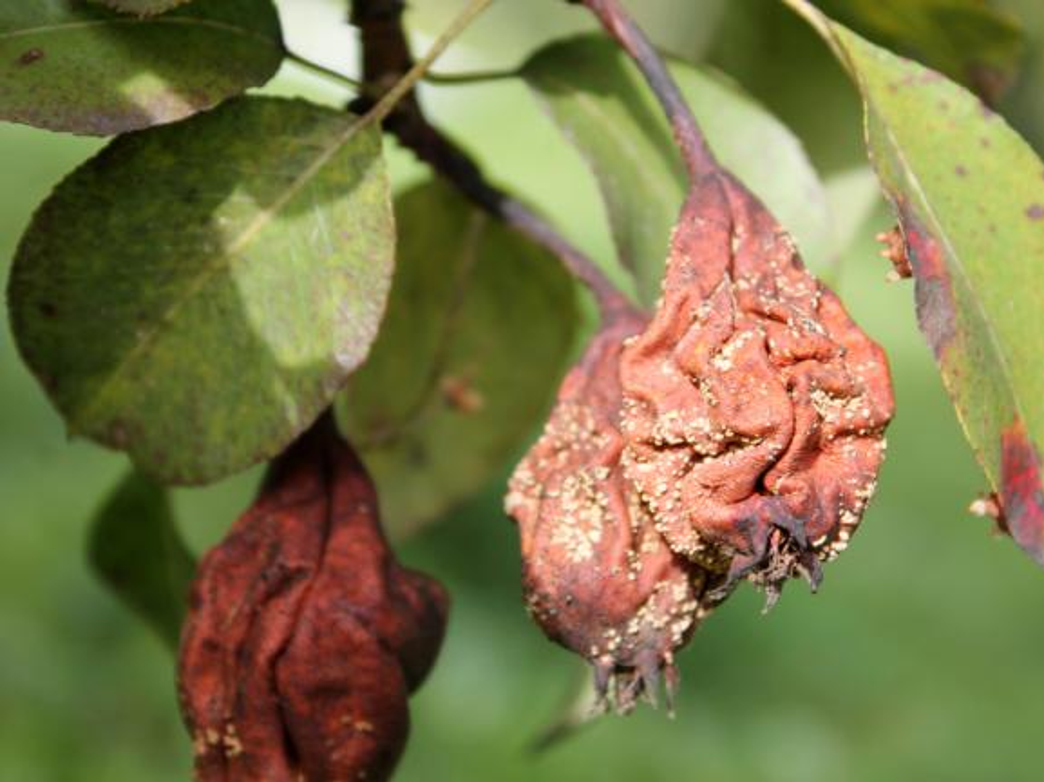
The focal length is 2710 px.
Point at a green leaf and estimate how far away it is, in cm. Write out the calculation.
Location: (458, 357)
Edge pixels: (408, 531), (491, 223)
Apparent size = √((491 - 408)² + (531 - 223)²) = 319 px
Real size ≈ 5.1 cm
Distance = focal length × real size / apparent size = 2710 × 5.1 / 319 = 43.3 cm
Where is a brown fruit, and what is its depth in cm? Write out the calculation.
Location: (751, 399)
Edge pixels: (719, 171), (773, 594)
Apparent size = √((773 - 719)² + (594 - 171)²) = 426 px
Real size ≈ 4.8 cm
Distance = focal length × real size / apparent size = 2710 × 4.8 / 426 = 30.5 cm
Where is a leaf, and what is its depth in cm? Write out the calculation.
Location: (208, 283)
Edge pixels: (64, 413), (379, 134)
Apparent size = √((379 - 64)² + (413 - 134)²) = 421 px
Real size ≈ 5.1 cm
Distance = focal length × real size / apparent size = 2710 × 5.1 / 421 = 32.8 cm
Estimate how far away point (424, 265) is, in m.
0.426
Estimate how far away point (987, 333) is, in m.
0.310
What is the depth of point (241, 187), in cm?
32.9
